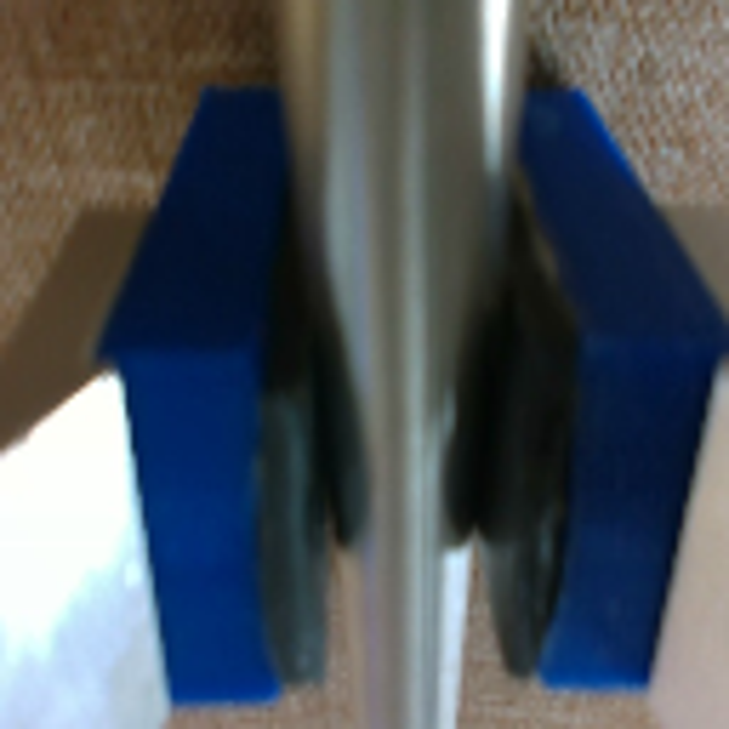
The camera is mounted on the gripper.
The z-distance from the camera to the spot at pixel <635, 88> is 0.087 metres.
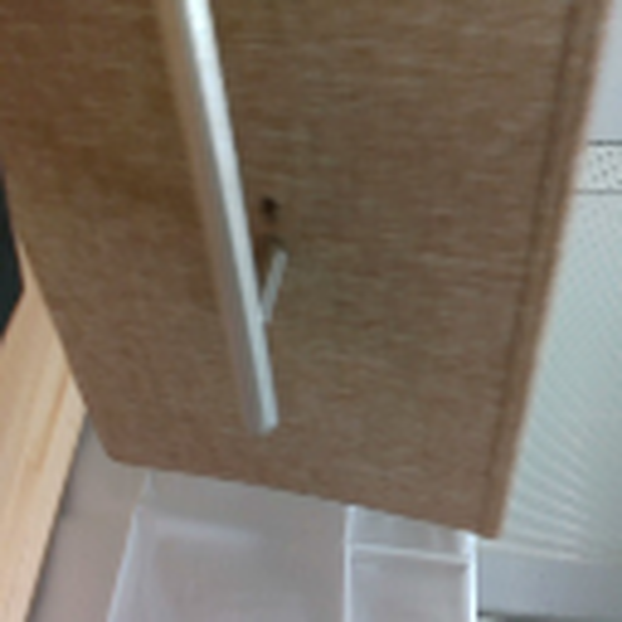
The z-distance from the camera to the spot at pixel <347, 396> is 0.237 metres.
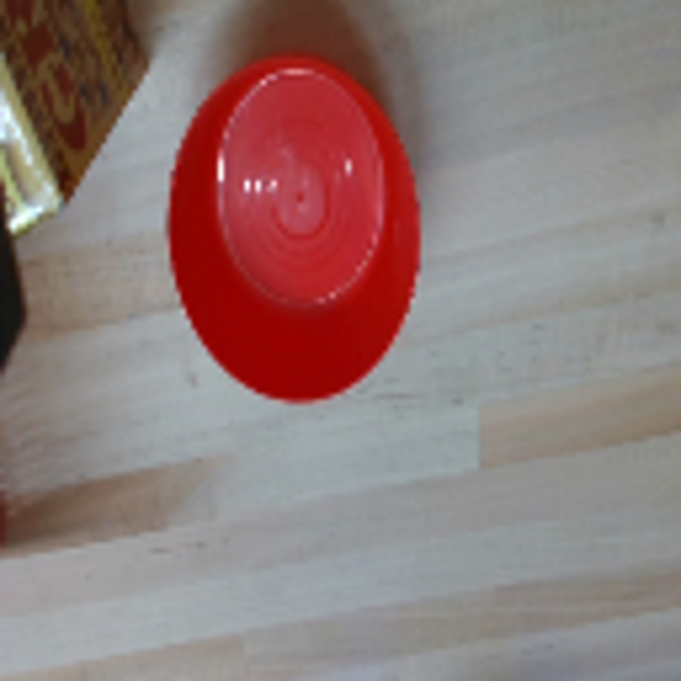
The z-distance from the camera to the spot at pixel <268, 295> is 0.358 metres.
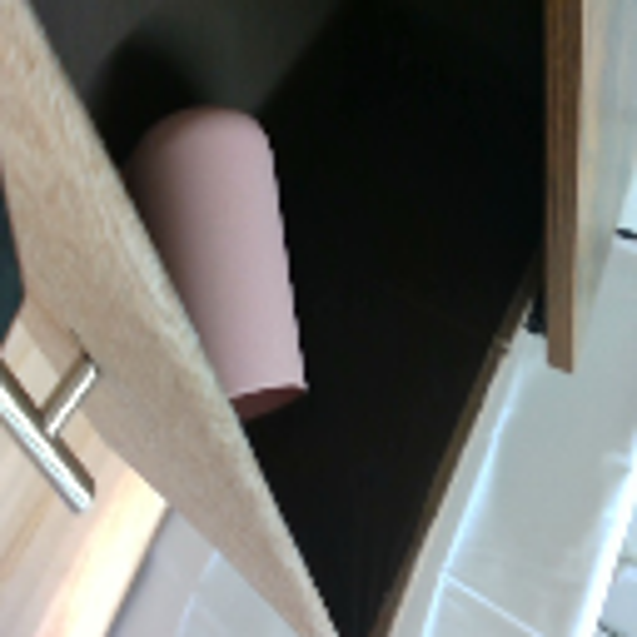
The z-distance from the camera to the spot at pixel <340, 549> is 0.294 metres.
